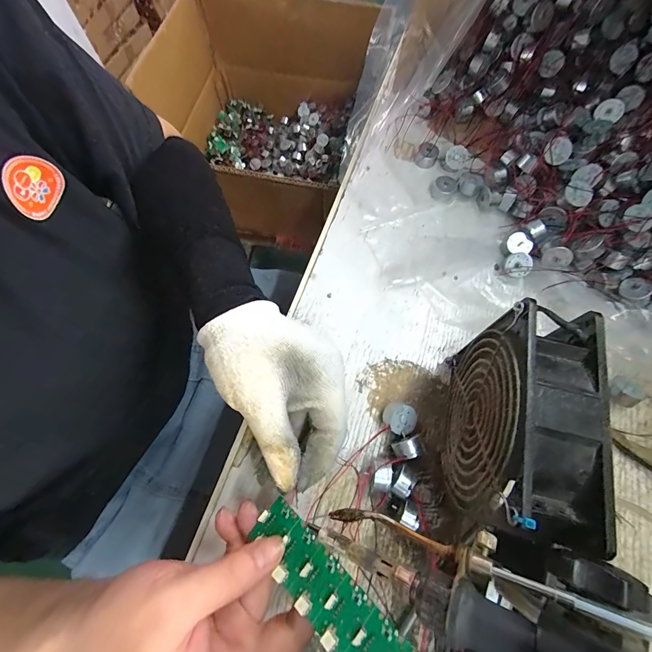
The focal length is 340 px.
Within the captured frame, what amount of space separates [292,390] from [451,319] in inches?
6.83

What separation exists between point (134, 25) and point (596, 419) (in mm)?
1548

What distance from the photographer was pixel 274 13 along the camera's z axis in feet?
1.879

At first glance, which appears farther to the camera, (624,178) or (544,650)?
(624,178)

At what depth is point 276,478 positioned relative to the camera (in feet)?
0.685

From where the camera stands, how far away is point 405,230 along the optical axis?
13.35 inches

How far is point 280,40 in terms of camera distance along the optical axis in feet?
1.984

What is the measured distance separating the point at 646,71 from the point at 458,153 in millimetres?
198

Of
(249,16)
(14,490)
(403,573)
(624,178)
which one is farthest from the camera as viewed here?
(249,16)

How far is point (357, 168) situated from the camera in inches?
14.48

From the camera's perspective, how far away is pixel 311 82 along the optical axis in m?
0.651

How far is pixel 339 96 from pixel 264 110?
0.549 feet

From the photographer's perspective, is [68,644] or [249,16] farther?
[249,16]

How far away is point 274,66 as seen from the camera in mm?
648

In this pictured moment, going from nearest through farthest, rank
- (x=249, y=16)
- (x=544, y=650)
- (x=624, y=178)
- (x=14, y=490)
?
(x=544, y=650)
(x=14, y=490)
(x=624, y=178)
(x=249, y=16)

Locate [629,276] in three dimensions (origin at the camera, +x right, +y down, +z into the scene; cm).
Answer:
(27.1, -4.4, 30.2)

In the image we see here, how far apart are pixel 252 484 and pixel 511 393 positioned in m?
0.192

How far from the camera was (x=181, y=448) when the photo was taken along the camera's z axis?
360 millimetres

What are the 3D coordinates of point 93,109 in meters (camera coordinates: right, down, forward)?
(-0.166, -0.154, 0.241)

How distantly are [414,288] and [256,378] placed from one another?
18.5 centimetres

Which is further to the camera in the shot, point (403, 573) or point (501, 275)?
point (501, 275)

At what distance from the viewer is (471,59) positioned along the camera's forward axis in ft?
1.221

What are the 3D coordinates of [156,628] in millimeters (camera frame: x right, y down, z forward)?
(-81, 145, 162)
